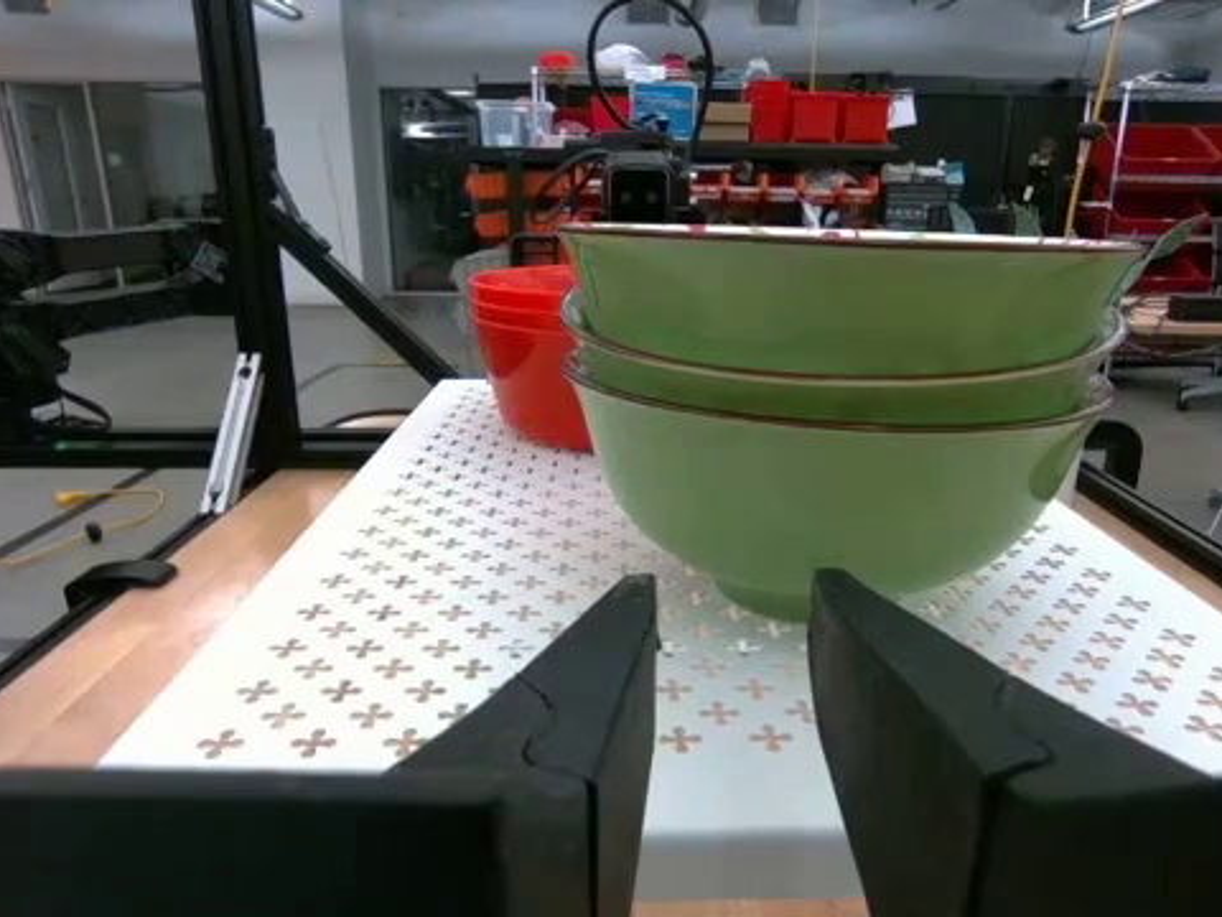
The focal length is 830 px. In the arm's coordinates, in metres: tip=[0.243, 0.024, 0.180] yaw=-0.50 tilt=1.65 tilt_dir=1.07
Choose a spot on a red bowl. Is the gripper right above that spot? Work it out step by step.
Red bowl: pixel (525, 352)
Where the gripper would land: below the picture
Error right in the picture ≈ -0.056 m
Error up in the picture ≈ 0.203 m
Picture right, in the arm's axes = (cos(yaw), sin(yaw)) = (cos(-0.50), sin(-0.50)) = (0.878, -0.479)
Picture up, in the arm's axes = (-sin(yaw), cos(yaw)) = (0.479, 0.878)
Move = error right * picture right + error up * picture up = -0.056 * (0.878, -0.479) + 0.203 * (0.479, 0.878) = (0.048, 0.205) m
New position = tip + move = (0.243, 0.024) + (0.048, 0.205) = (0.291, 0.229) m
Length of the move = sqrt(0.048^2 + 0.205^2) = 0.211 m
Lined up (within 0.02 m)? 0.211 >= 0.02, so no
